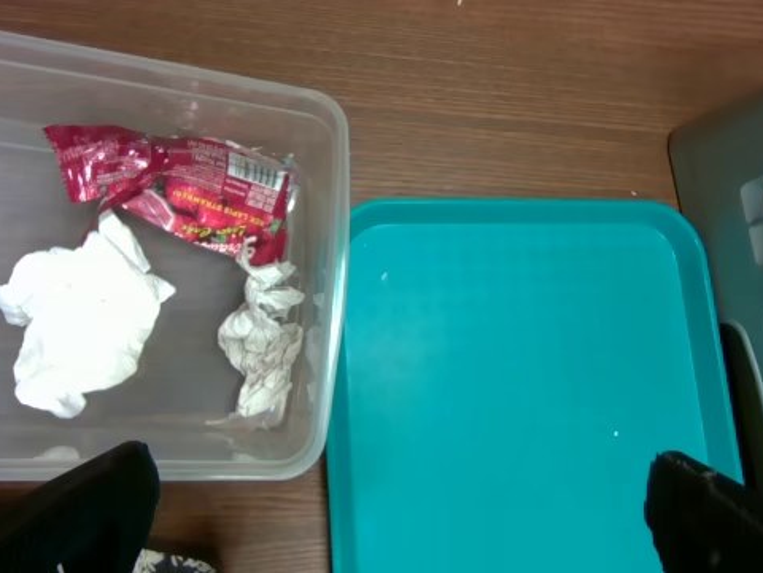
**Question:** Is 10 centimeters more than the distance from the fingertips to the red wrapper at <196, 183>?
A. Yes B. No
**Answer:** B.

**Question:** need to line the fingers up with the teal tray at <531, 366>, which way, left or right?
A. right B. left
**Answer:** A.

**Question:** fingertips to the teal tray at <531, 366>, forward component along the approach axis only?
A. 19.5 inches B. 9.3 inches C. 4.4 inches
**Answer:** B.

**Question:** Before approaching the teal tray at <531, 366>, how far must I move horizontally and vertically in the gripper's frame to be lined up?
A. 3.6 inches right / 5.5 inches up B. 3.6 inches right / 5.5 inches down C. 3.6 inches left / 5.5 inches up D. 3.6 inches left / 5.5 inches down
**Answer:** B.

